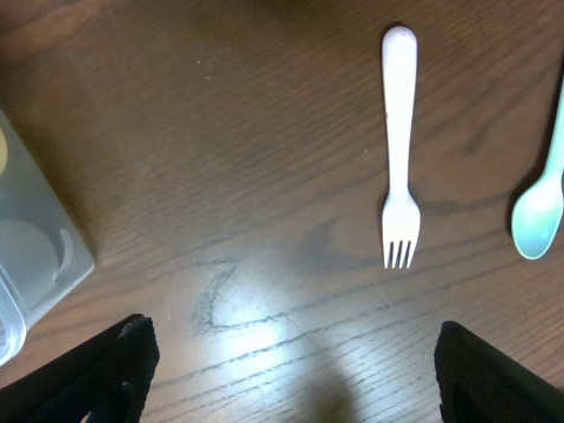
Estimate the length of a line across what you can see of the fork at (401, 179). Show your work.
Actual size ~ 15.8 cm
Edge pixels: (401, 27), (401, 267)
Apparent size = 267 - 27 = 240 px
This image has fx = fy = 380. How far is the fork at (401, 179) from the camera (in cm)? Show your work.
Distance = focal length * actual size / apparent size = 380 * 15.8 / 240 = 25.0 cm
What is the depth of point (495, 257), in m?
0.271
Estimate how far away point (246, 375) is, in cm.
28.8
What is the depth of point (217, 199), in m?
0.261
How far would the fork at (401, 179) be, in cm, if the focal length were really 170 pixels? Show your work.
Distance = focal length * actual size / apparent size = 170 * 15.8 / 240 = 11.2 cm
